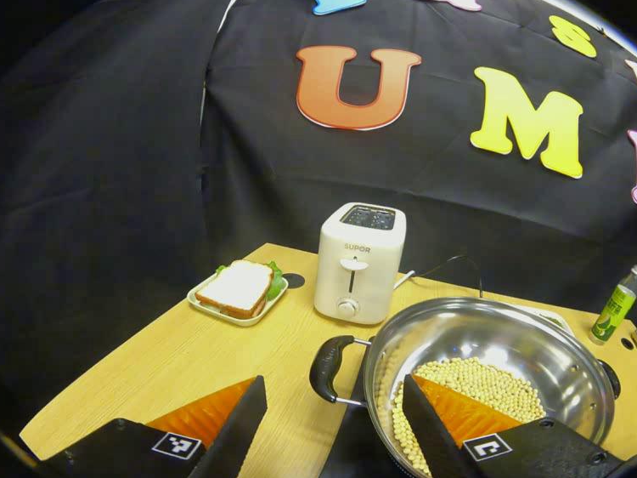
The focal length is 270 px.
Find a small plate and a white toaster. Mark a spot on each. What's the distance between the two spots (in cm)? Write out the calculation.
Small plate: pixel (211, 310), depth ≈ 37.2 cm
White toaster: pixel (362, 240), depth ≈ 36.2 cm
Difference in the image plane ≈ 25.3 cm
Depth difference = 37.2 - 36.2 = 1.0 cm
Distance = sqrt(difference in the image plane^2 + depth difference^2) = sqrt(25.3^2 + 1.0^2) = 25.3 cm
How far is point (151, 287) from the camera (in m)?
0.596
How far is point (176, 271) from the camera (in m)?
0.649
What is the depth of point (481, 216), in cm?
61.0
